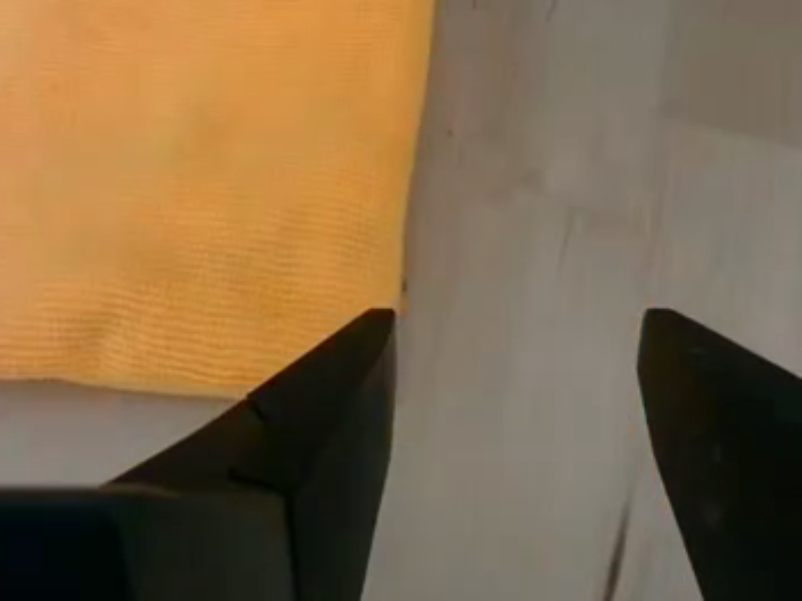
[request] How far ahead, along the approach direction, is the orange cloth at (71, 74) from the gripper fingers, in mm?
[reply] 96 mm
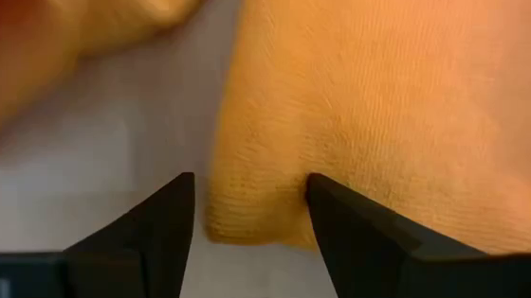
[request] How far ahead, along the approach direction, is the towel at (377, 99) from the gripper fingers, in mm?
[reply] 13 mm
